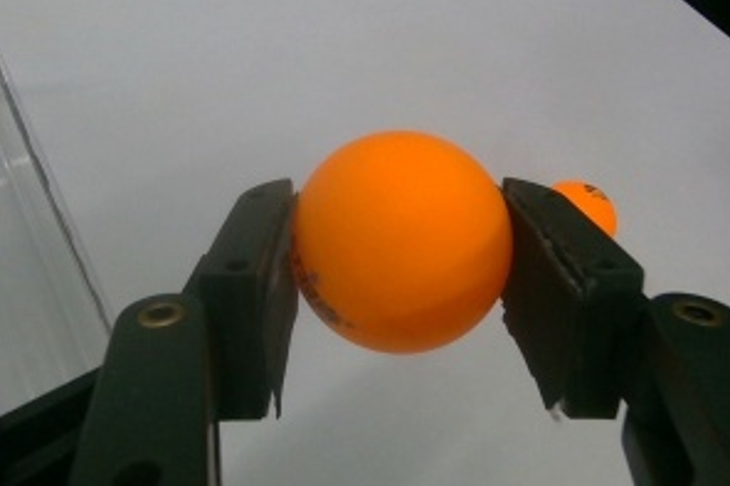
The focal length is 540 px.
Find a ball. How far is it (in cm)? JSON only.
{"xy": [403, 243], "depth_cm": 7.1}
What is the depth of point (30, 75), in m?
0.24
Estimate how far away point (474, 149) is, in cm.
30.1
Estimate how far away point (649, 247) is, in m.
0.30
